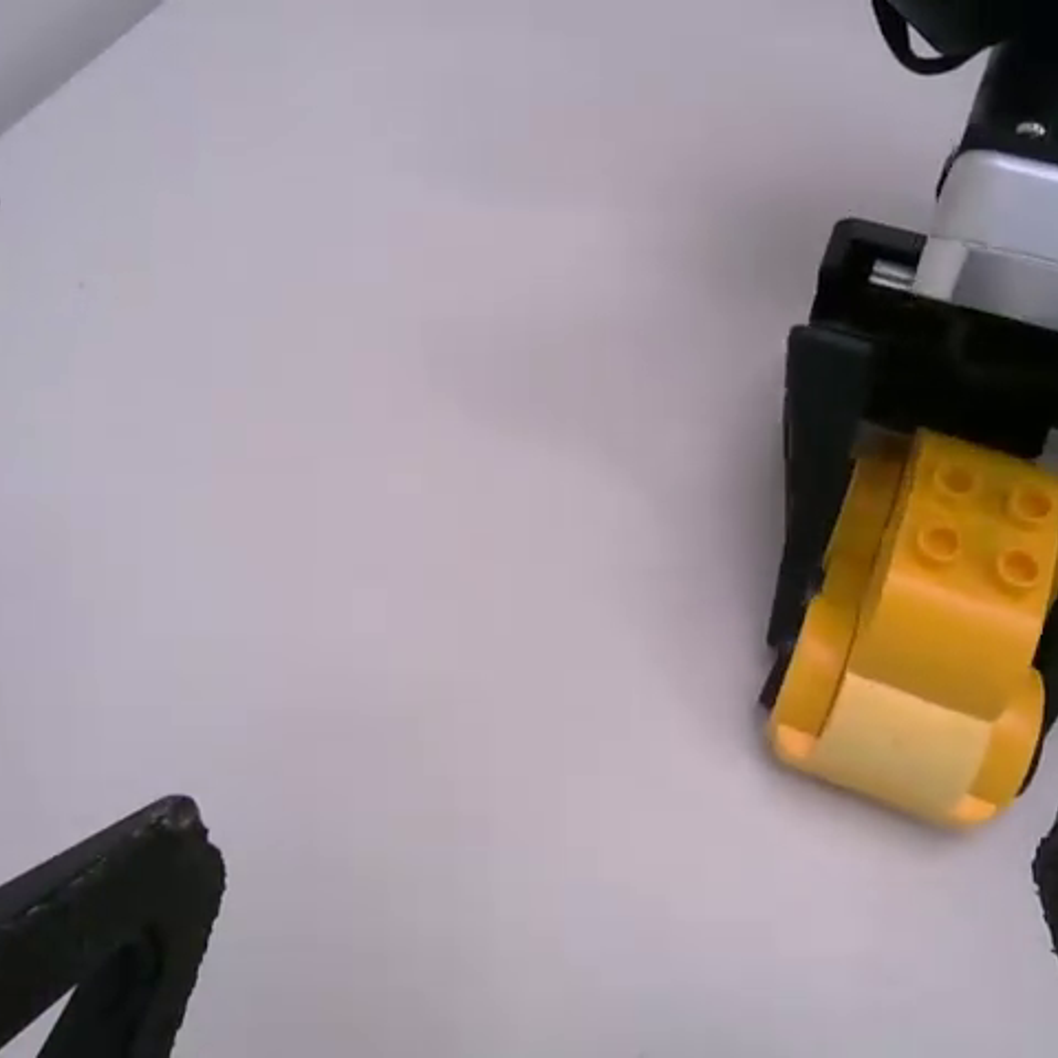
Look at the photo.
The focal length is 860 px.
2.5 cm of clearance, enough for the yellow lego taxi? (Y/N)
N
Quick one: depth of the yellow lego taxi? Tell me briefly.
Approximately 17.9 cm.
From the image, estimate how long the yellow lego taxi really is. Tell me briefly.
Roughly 8.4 cm at its longest.
